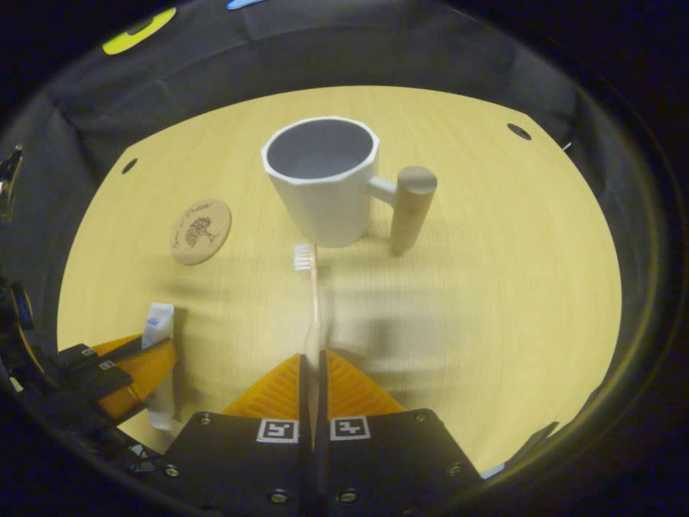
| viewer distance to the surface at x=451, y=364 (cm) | 17.0 |
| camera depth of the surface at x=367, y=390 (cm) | 9.7 |
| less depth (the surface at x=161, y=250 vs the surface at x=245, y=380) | surface at x=245, y=380 |
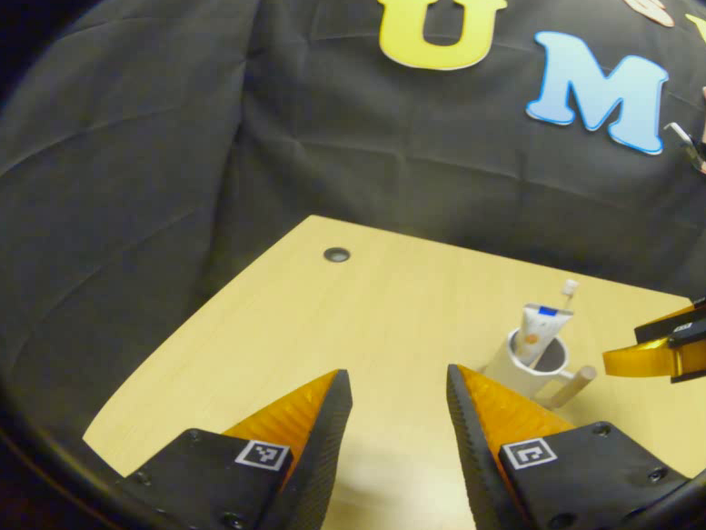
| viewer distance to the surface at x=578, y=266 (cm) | 70.0 |
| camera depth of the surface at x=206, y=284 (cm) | 106.6 |
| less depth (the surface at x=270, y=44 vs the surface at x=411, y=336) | surface at x=411, y=336 |
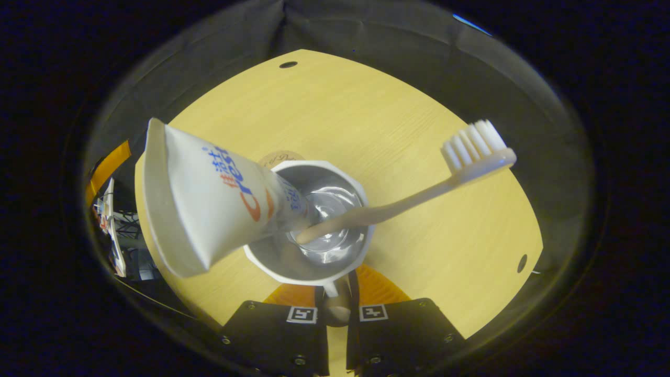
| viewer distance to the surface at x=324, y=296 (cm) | 8.8 |
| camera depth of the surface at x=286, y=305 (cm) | 6.8 |
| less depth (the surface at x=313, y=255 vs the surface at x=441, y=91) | surface at x=313, y=255 |
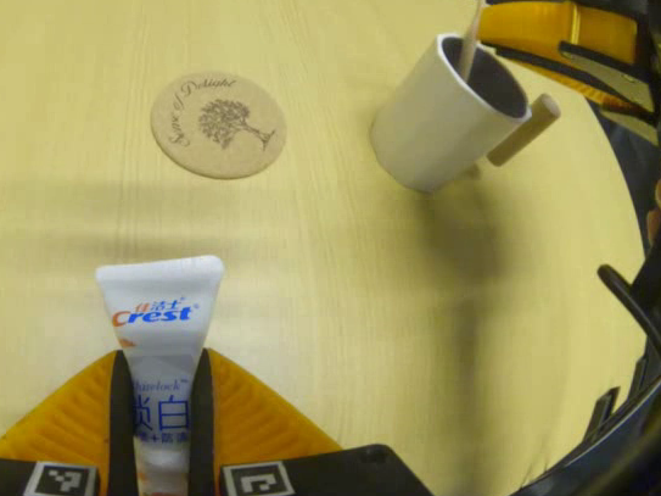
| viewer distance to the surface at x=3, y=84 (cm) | 19.3 |
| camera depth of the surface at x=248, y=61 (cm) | 29.2 |
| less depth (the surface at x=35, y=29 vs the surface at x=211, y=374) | surface at x=211, y=374 |
